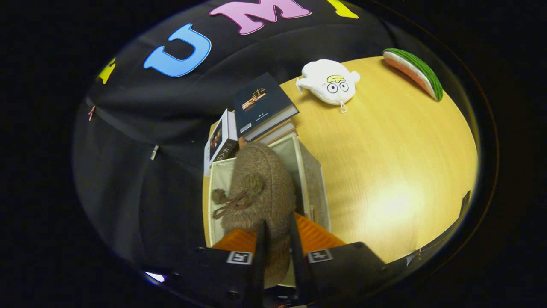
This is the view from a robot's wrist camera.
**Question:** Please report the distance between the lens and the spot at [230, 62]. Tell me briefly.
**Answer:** About 0.471 metres from the camera.

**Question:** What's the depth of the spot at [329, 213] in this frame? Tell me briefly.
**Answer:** It's about 0.290 metres away.

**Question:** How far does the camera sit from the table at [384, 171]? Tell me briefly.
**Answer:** Roughly 0.256 metres.

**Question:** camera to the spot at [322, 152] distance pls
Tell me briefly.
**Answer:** Somewhere near 0.357 metres.

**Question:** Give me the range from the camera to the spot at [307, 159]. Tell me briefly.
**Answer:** About 0.218 metres from the camera.

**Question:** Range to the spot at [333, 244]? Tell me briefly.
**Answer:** Estimated at 0.077 metres.

